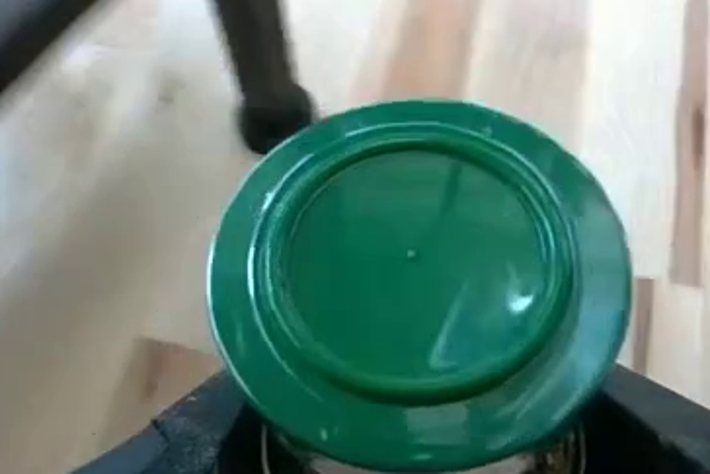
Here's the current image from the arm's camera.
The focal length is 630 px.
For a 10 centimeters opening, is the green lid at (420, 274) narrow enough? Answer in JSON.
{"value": true}
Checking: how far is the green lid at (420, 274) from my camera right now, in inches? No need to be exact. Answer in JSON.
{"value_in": 3}
